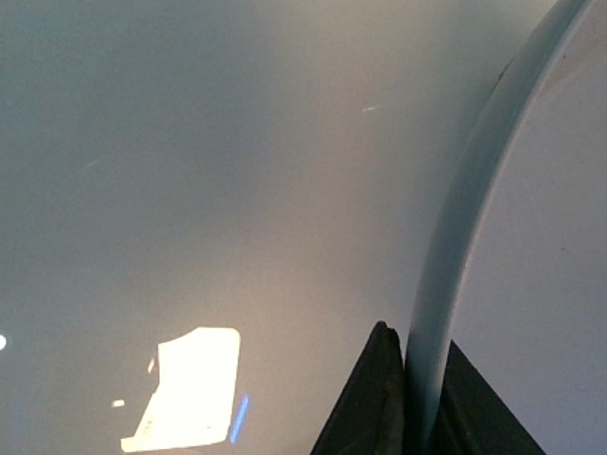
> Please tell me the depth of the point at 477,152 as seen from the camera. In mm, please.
The point at 477,152 sits about 87 mm away.
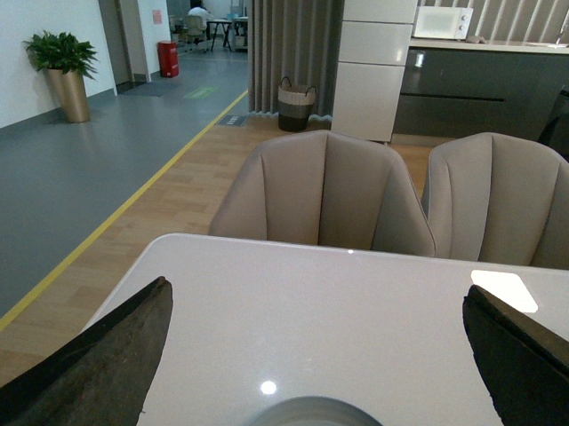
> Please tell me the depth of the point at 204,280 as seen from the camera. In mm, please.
The point at 204,280 sits about 630 mm away.
